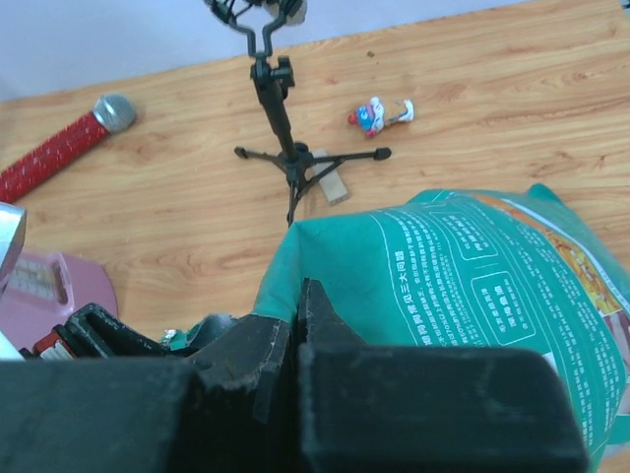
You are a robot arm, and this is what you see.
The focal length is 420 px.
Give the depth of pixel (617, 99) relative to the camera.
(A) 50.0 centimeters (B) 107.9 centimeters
A
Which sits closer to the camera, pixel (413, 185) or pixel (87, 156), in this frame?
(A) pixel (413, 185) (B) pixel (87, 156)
A
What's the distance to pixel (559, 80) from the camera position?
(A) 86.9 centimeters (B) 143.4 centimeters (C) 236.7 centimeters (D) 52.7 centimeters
D
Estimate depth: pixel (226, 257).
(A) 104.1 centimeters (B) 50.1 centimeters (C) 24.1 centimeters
B
